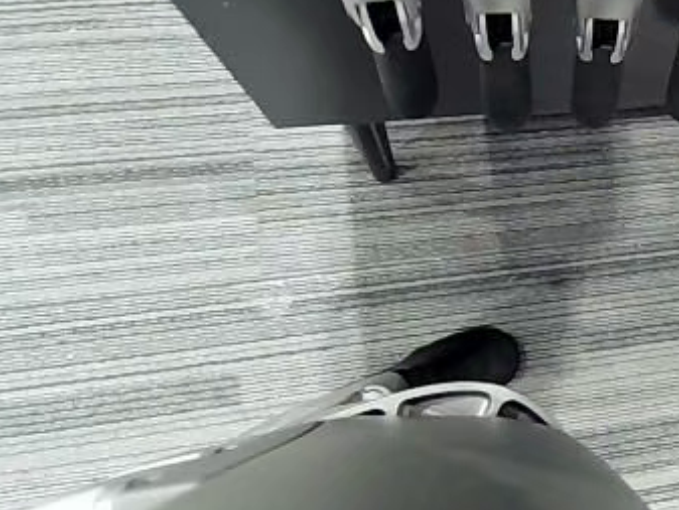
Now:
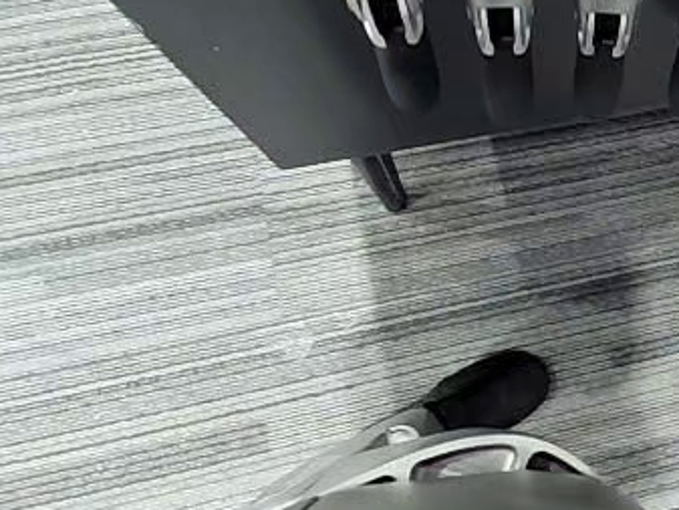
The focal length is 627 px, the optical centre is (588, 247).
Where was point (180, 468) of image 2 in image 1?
[149, 413]
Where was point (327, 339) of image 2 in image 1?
[306, 300]
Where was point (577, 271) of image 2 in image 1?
[557, 256]
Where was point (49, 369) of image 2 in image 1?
[25, 305]
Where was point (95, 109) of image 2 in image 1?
[92, 50]
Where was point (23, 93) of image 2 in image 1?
[19, 26]
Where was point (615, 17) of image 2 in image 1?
[613, 23]
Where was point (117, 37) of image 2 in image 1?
out of view
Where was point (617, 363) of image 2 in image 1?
[587, 349]
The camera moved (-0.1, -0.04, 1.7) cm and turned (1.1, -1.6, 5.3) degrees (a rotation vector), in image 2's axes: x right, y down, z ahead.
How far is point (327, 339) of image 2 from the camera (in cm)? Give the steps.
Match in image 1: (306, 300)
Lens distortion: small
Without the rotation = (306, 300) rotated by (-1.1, 1.6, -5.3) degrees = (333, 336)
Shift in x = 333 − 327 = 6 px, too small to triangulate
Depth ≈ 62.4 cm
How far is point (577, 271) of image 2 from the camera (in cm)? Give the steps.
Match in image 1: (557, 256)
Lens distortion: small
Without the rotation = (557, 256) rotated by (-1.1, 1.6, -5.3) degrees = (576, 270)
Shift in x = 576 − 577 = -1 px, too small to triangulate
Depth ≈ 65.6 cm
